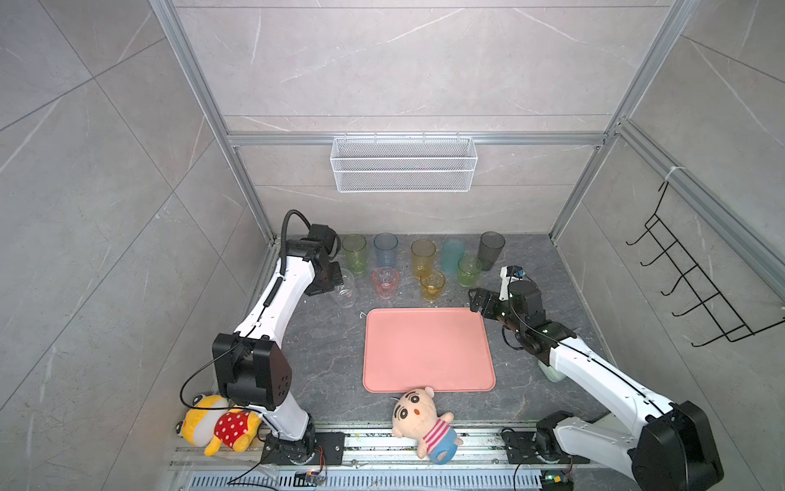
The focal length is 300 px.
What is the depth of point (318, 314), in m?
0.998
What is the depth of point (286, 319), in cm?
51.9
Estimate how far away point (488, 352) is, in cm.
90.4
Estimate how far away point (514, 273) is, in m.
0.744
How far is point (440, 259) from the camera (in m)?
1.138
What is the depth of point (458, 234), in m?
1.256
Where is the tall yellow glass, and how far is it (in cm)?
(423, 255), 98.9 cm
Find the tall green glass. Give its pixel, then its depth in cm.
(357, 259), 106.7 cm
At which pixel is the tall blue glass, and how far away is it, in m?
(385, 244), 1.023 m
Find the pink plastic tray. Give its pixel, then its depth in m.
(443, 349), 0.905 m
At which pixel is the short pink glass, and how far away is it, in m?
(385, 279), 1.067 m
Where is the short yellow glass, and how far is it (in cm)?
(432, 285), 106.2 cm
